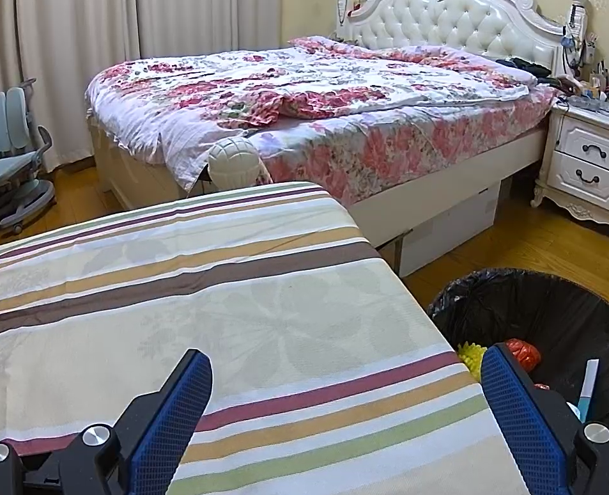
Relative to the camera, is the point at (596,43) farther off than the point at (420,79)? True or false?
true
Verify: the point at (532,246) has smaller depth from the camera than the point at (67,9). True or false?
true
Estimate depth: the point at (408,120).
0.93 m
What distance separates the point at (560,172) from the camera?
1.55 m
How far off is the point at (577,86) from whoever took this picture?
1.47 m
